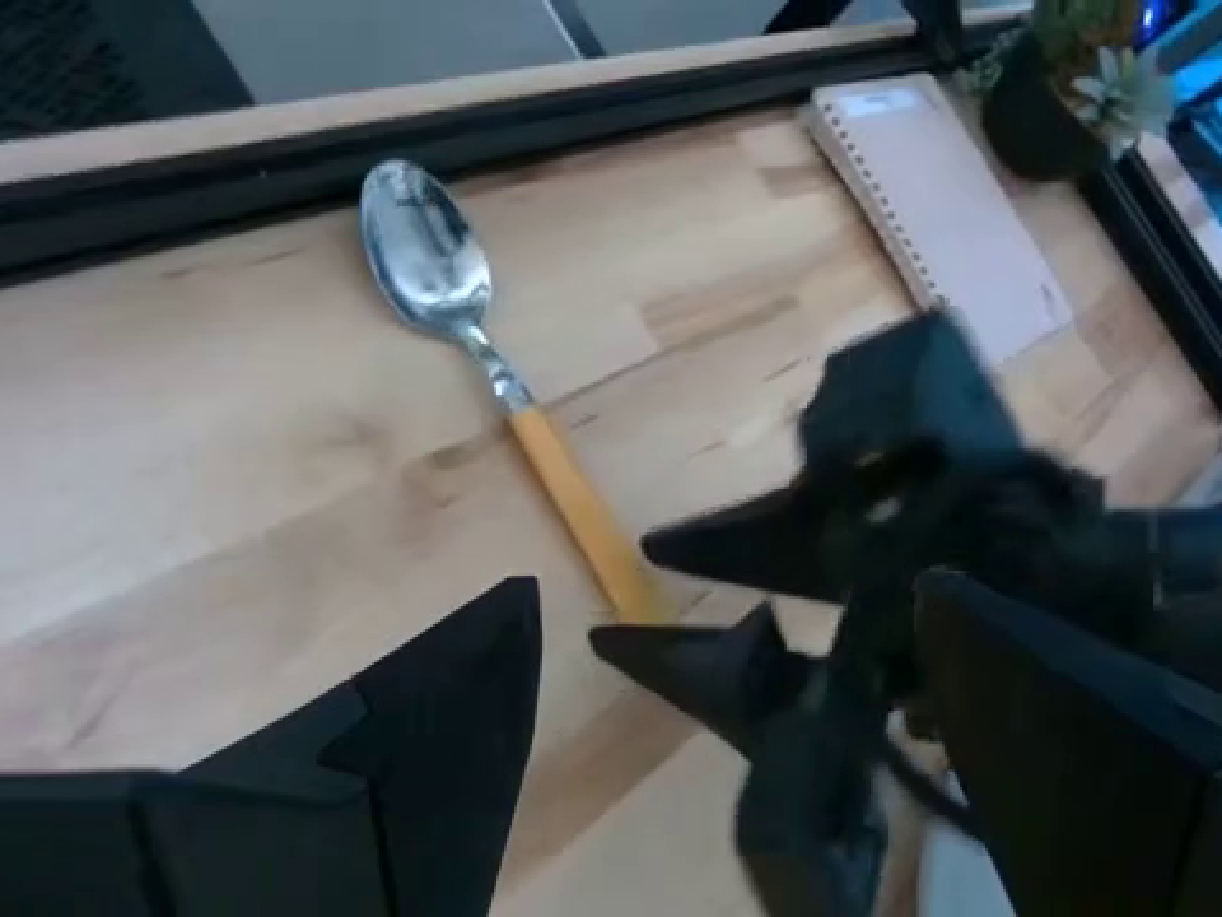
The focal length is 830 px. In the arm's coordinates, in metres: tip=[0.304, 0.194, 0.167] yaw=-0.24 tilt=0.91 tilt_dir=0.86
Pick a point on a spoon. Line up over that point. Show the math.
Spoon: pixel (426, 255)
Spot straight below the gripper: (394, 746)
Error right in the picture ≈ -0.016 m (measured parallel to the ground, though from here the point appears right of the landing spot)
Error up in the picture ≈ 0.162 m
Picture right, in the arm's axes = (cos(yaw), sin(yaw)) = (cos(-0.24), sin(-0.24)) = (0.971, -0.238)
Picture up, in the arm's axes = (-sin(yaw), cos(yaw)) = (0.238, 0.971)
Move = error right × picture right + error up × picture up = -0.016 × (0.971, -0.238) + 0.162 × (0.238, 0.971) = (0.023, 0.161) m
New position = tip + move = (0.304, 0.194) + (0.023, 0.161) = (0.327, 0.355) m
Distance to move = √(0.023² + 0.161²) = 0.163 m
Lined up before the move (within 0.02 m)? 0.163 ≥ 0.02, so no
